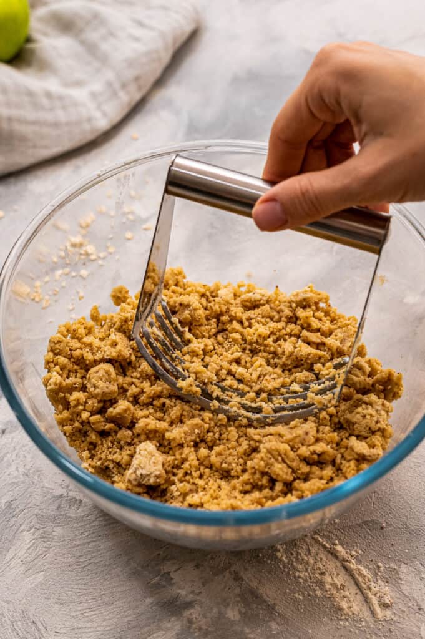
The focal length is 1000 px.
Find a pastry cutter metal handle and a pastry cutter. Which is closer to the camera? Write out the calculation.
Pastry cutter metal handle: pixel (253, 188), depth ≈ 41.2 cm
Pastry cutter: pixel (174, 339), depth ≈ 45.7 cm
Comparison: 41.2 < 45.7
Closer to the camera: pastry cutter metal handle
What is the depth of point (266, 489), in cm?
41.2
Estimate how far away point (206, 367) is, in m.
0.451
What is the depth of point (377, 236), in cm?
40.9
